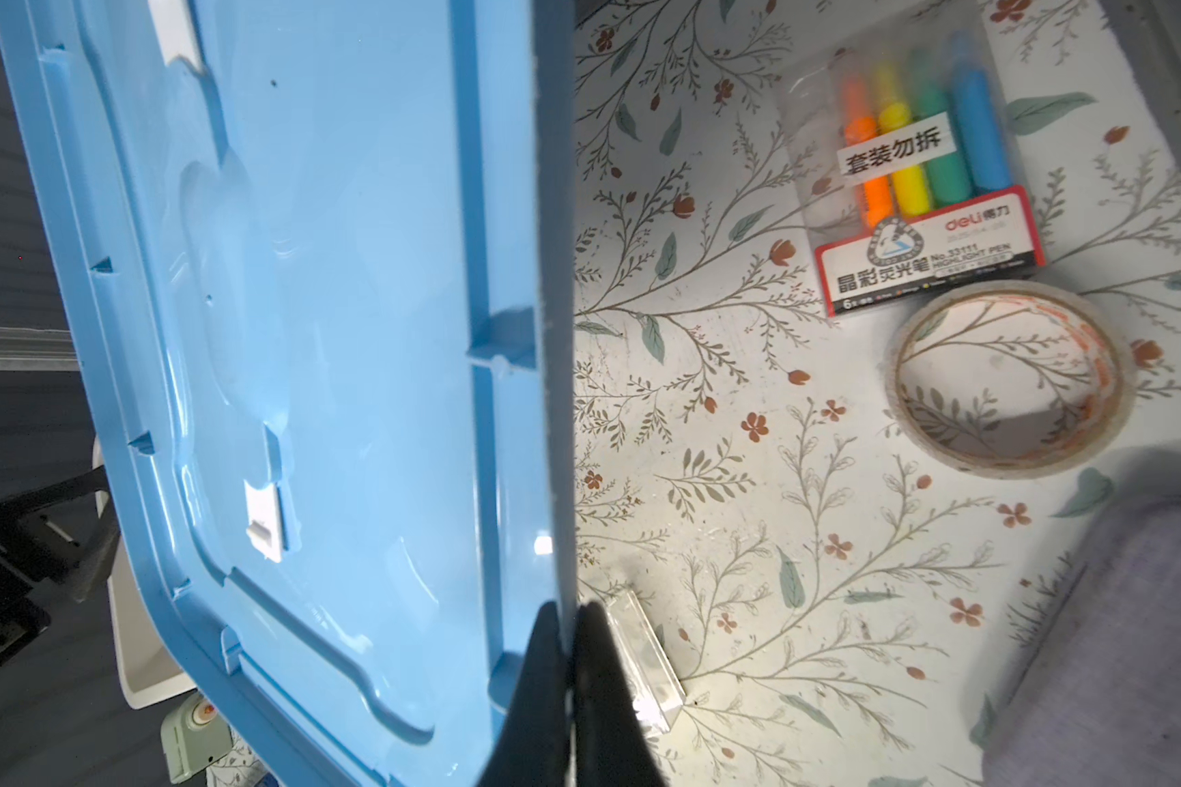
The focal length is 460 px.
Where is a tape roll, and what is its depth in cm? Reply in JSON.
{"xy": [1009, 370], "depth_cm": 23.5}
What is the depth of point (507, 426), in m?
0.09
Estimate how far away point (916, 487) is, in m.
0.25
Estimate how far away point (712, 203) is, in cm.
31.1
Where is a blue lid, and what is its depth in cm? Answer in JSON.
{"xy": [304, 208], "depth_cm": 11.0}
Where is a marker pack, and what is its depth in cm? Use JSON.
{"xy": [918, 219], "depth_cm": 24.1}
